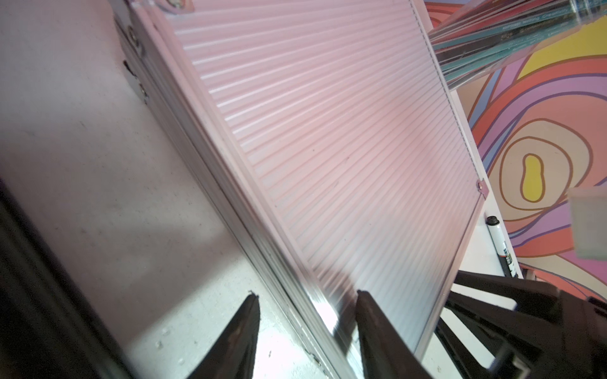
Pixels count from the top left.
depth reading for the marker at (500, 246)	34.9 cm
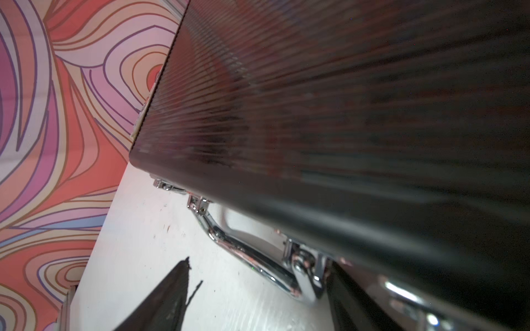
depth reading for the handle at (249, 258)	12.8 cm
